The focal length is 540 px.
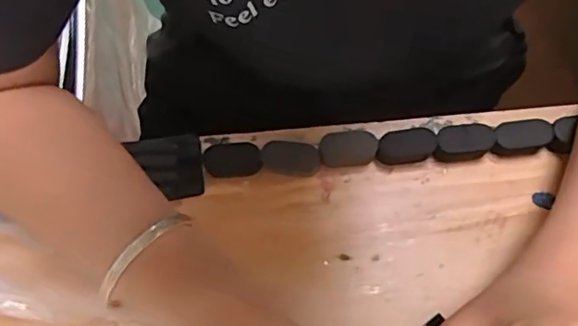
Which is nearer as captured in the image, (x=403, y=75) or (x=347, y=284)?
(x=347, y=284)

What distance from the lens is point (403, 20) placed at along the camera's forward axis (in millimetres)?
467

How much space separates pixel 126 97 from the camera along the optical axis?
0.93 metres

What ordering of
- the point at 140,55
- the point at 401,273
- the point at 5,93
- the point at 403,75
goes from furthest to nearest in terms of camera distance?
the point at 140,55 > the point at 403,75 > the point at 401,273 > the point at 5,93

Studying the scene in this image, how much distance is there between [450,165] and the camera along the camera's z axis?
1.186 ft

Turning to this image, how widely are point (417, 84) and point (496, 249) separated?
181 millimetres

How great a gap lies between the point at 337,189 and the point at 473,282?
0.337 ft

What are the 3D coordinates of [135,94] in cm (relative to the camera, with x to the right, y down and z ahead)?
(-26.6, -11.9, 93.8)

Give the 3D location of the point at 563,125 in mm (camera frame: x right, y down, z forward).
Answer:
(178, -24, 350)

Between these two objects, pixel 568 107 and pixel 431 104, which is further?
pixel 431 104

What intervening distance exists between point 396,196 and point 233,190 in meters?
0.11

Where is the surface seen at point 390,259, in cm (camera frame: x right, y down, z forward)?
(6.4, 6.1, 34.0)

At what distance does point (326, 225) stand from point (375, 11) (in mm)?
205

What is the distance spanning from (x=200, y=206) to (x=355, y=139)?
0.11m

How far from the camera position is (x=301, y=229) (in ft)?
1.15

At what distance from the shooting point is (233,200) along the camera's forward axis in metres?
0.36

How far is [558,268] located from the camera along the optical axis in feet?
0.86

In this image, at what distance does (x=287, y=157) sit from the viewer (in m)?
0.35

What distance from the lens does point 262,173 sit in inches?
14.25

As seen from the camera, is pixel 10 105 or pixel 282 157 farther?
pixel 282 157

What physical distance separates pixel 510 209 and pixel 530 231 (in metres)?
0.02

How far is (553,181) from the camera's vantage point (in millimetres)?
357

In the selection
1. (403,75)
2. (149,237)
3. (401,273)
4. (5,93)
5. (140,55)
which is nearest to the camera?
(149,237)
